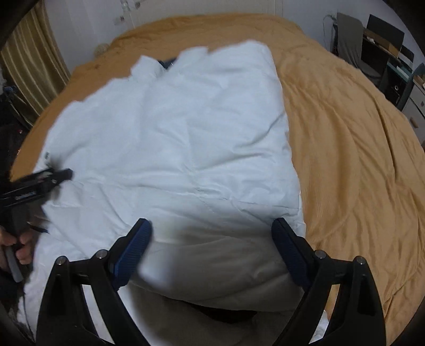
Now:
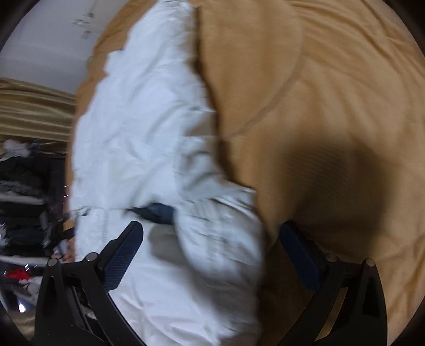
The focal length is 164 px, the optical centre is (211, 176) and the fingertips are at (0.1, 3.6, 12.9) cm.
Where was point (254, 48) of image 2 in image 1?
[332, 174]
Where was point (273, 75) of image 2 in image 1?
[344, 209]
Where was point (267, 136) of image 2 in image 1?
[336, 251]
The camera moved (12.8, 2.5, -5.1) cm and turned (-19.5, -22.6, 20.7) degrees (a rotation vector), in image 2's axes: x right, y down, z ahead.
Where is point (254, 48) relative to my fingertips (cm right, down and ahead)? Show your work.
Match in image 1: (332, 174)
Lens distortion: too large to triangulate
Estimated depth ≈ 11.7 cm
Right of the camera ≈ 4.1 cm
Down from the camera ≈ -12.2 cm
Offset = (right, down, depth) - fingertips = (4.1, -12.2, 11.7) - (0.1, 3.6, 12.9) = (4.0, -15.8, -1.2) cm
If I closed now, would that point be between the fingertips? no
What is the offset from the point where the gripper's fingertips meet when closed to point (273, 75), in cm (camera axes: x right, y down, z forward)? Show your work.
Match in image 1: (344, 209)
Lens distortion: too large to triangulate
Estimated depth ≈ 11.0 cm
Right of the camera ≈ 5.1 cm
Down from the camera ≈ -8.3 cm
Offset = (right, down, depth) - fingertips = (5.1, -8.3, 11.0) - (0.1, 3.6, 12.9) = (5.0, -11.9, -1.9) cm
If I closed now, would that point be between the fingertips? no
